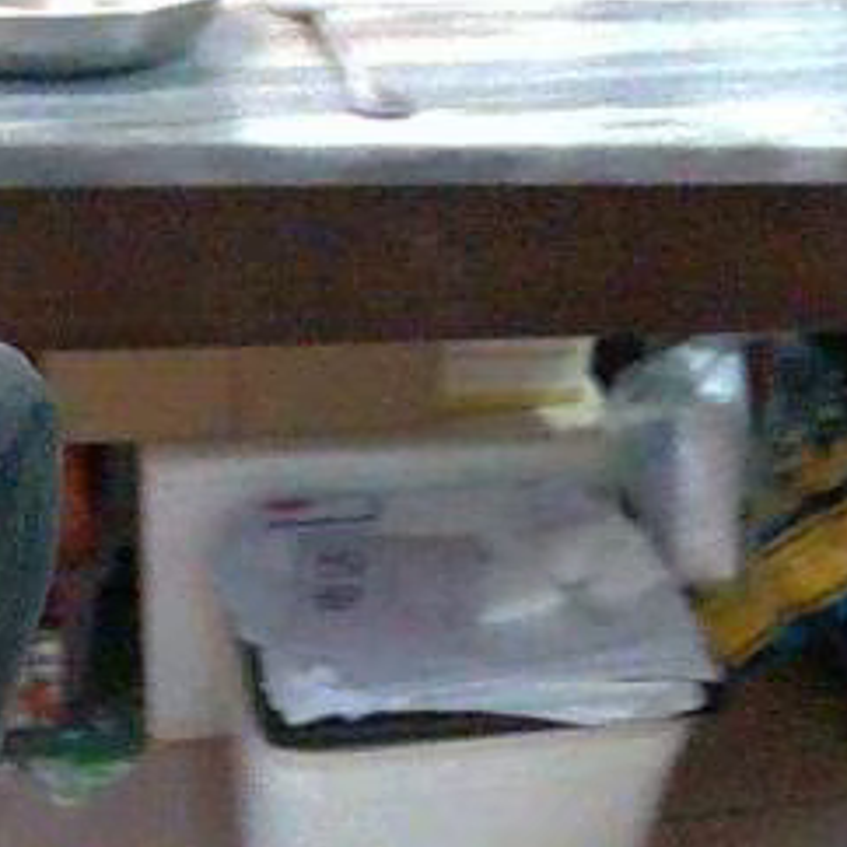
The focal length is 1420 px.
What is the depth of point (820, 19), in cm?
68.9
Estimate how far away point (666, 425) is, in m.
1.110
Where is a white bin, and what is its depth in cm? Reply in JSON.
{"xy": [383, 838], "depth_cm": 97.7}
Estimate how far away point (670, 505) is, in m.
1.088
